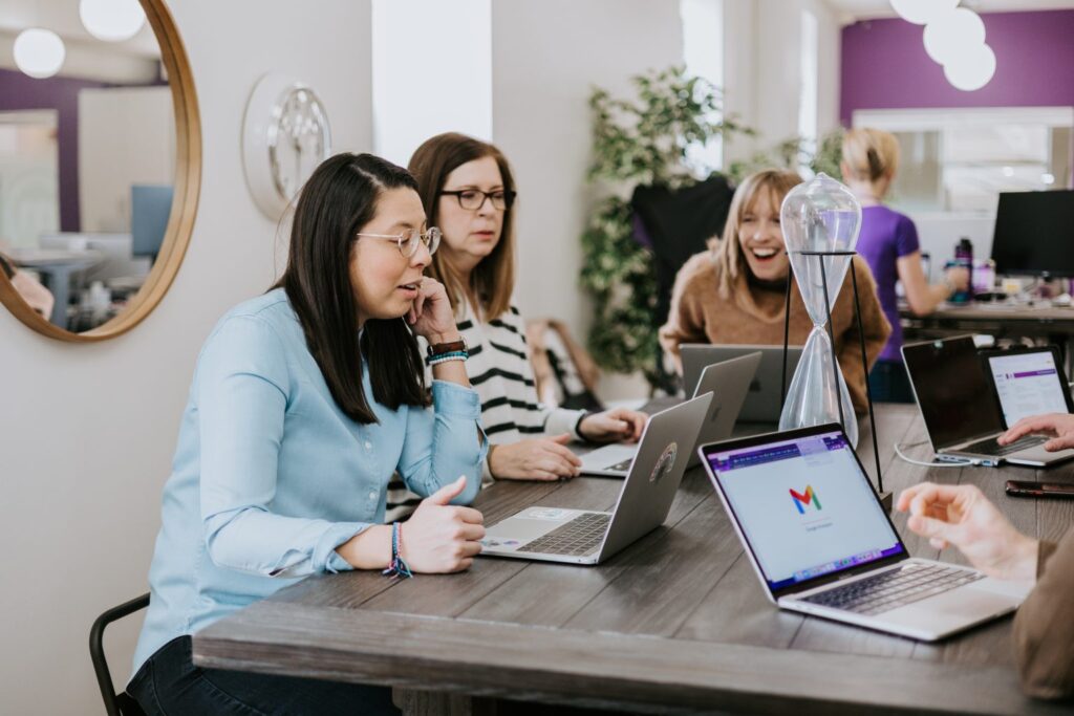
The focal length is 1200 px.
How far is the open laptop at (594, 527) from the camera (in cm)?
176.4
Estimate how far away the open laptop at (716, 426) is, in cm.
235.7
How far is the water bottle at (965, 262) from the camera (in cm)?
592.6
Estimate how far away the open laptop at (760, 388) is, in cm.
273.0
